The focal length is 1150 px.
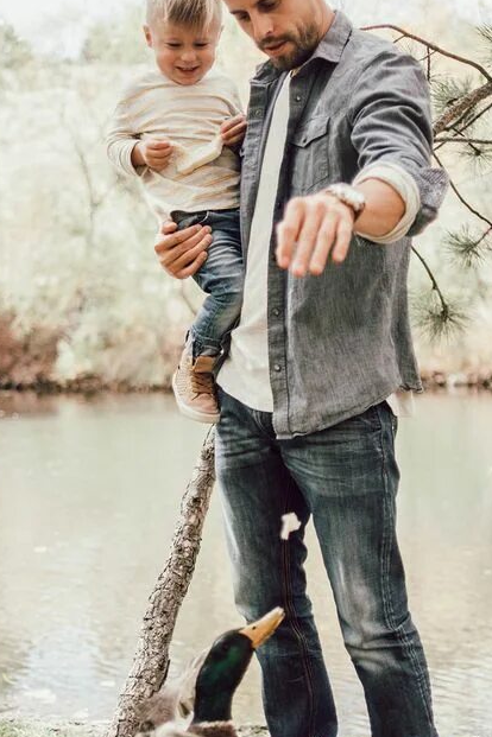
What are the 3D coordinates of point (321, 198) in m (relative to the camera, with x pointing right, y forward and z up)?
(0.11, 1.73, 0.25)

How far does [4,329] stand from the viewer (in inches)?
818

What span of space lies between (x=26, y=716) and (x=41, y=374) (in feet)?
53.7

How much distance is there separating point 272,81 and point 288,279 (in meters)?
0.44

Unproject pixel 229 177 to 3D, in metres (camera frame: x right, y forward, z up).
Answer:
(-0.04, 2.54, 0.42)

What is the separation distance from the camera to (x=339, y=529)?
7.68 feet

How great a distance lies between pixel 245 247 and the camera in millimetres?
2430

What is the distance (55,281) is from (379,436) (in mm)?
18949

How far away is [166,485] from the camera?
1125cm

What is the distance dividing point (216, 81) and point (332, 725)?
4.98ft

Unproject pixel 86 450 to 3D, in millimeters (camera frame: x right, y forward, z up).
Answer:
(-1878, 13500, -965)

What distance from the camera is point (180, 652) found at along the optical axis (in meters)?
6.45

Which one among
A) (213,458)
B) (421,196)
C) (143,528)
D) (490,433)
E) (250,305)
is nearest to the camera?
(421,196)

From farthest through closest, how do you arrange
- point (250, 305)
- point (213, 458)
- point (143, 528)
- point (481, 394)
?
point (481, 394)
point (143, 528)
point (213, 458)
point (250, 305)

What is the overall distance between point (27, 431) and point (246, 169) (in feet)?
42.8

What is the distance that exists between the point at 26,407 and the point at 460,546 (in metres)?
10.5

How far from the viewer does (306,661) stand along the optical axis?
2.60 meters

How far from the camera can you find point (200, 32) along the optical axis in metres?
2.54

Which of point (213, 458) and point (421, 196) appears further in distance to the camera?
point (213, 458)

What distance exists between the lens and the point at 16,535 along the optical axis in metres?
9.19

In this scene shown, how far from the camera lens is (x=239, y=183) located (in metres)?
2.52

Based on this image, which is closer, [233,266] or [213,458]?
[233,266]

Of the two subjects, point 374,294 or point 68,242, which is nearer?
point 374,294
